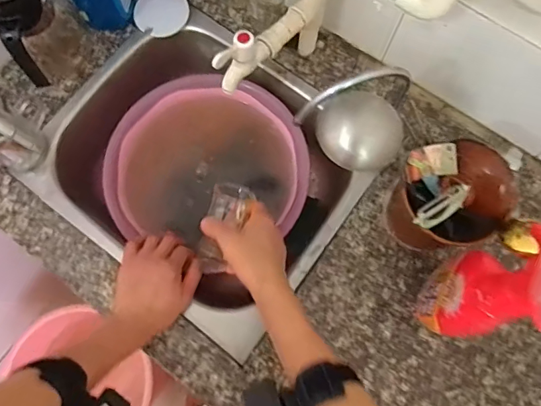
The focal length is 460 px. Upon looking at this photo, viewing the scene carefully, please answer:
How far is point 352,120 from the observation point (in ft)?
1.323

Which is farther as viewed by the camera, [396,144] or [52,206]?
[52,206]

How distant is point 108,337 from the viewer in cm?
52.9

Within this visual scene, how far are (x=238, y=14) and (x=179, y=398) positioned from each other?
1061 millimetres

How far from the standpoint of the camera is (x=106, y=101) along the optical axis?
0.770 m

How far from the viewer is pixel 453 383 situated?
579 millimetres

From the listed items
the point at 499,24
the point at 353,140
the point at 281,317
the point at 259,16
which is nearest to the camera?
the point at 353,140

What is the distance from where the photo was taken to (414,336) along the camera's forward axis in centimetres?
58.8

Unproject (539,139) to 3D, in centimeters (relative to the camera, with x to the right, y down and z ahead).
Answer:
(36.1, -8.7, 61.9)

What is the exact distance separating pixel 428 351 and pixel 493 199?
0.719ft

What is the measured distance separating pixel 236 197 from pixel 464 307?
0.287 m

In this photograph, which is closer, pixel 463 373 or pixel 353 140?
pixel 353 140

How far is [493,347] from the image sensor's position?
0.587m

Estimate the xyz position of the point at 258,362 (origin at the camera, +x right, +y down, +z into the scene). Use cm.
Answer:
(-1.6, 19.7, 58.2)

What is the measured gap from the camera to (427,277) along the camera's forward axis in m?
0.602

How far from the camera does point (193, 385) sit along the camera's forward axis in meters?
0.575

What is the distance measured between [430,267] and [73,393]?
43.8 centimetres

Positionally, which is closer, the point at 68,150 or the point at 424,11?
the point at 424,11

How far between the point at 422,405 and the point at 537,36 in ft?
1.477

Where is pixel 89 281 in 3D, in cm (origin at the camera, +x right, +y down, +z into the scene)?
(-24.0, 10.1, 60.5)

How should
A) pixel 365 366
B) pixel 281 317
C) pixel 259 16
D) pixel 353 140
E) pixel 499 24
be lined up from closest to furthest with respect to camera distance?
1. pixel 353 140
2. pixel 281 317
3. pixel 499 24
4. pixel 365 366
5. pixel 259 16

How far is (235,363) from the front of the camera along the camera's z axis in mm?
580

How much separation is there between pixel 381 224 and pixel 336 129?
0.835 feet
